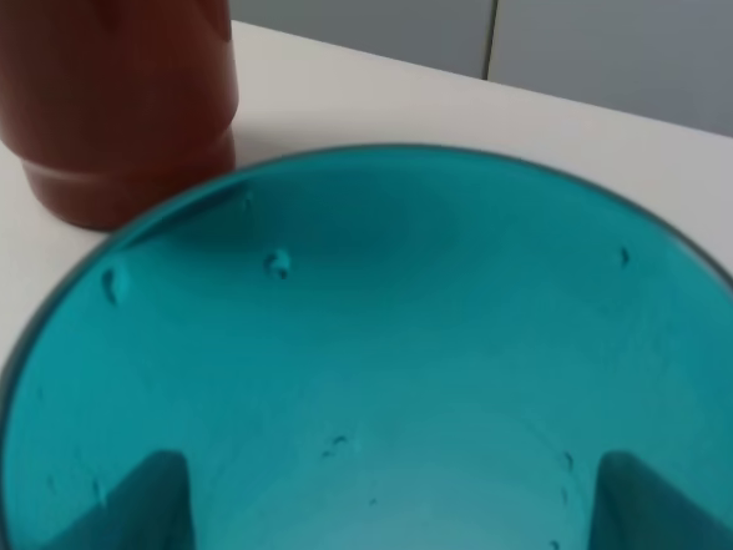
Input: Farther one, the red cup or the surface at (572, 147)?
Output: The surface at (572, 147) is further away.
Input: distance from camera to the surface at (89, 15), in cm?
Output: Its depth is about 18.1 cm.
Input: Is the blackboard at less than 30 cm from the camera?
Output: This photo doesn't show any blackboard.
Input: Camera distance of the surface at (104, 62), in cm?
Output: It's 19.0 cm away.
